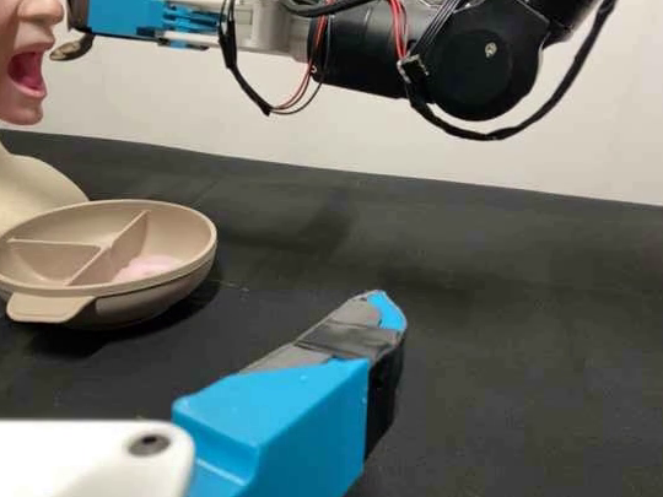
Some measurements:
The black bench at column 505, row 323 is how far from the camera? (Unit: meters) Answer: 0.446 meters
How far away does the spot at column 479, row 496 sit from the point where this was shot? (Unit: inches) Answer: 12.1 inches
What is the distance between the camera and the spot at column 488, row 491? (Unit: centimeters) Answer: 31.0 centimeters
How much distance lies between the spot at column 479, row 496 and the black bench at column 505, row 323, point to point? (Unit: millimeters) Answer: 170 millimeters
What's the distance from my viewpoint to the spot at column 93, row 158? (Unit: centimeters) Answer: 74.8 centimeters
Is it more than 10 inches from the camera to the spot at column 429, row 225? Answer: yes
